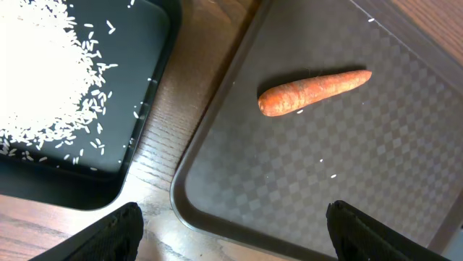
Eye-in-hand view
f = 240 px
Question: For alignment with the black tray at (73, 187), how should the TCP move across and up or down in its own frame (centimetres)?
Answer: left 14.2, then down 6.4

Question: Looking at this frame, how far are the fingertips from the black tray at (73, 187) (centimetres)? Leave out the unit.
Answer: 18.1

